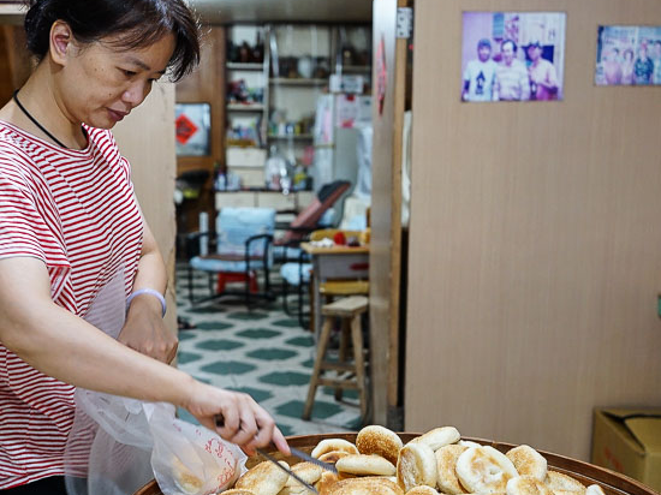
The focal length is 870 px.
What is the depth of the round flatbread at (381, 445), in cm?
143.8
